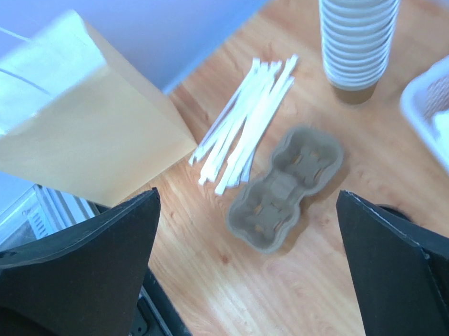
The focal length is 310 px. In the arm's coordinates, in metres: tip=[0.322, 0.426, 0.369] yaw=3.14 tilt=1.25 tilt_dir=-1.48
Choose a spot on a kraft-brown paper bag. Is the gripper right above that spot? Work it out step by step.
Kraft-brown paper bag: pixel (83, 132)
Spot straight below the gripper: (311, 253)
Error right in the image ≈ -0.268 m
Error up in the image ≈ 0.147 m
Image right, in the arm's axes = (cos(yaw), sin(yaw)) = (cos(3.14), sin(3.14)) = (-1.000, 0.002)
Image up, in the arm's axes = (-sin(yaw), cos(yaw)) = (-0.002, -1.000)
Move = error right × image right + error up × image up = -0.268 × (-1.000, 0.002) + 0.147 × (-0.002, -1.000) = (0.268, -0.148) m
New position = tip + move = (0.322, 0.426) + (0.268, -0.148) = (0.590, 0.278) m
Length of the move = √(0.268² + (-0.148)²) = 0.306 m
Lined up (within 0.02 m)? 0.306 ≥ 0.02, so no
